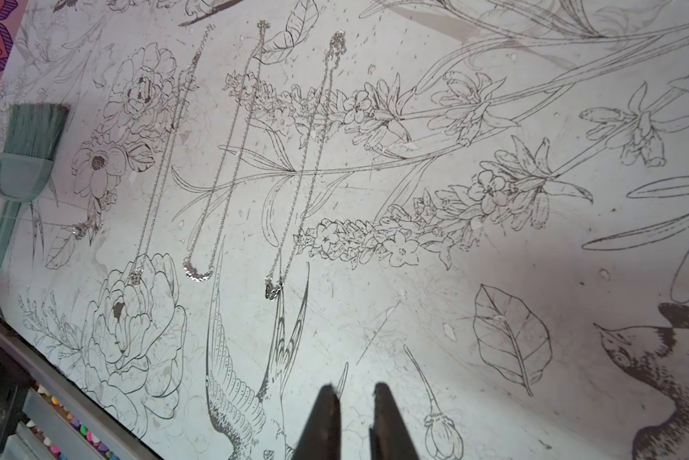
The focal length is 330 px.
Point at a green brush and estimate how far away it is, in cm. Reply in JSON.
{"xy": [35, 124], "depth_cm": 39.6}
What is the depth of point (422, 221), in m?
0.193
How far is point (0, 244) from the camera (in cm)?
39.2
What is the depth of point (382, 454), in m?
0.070
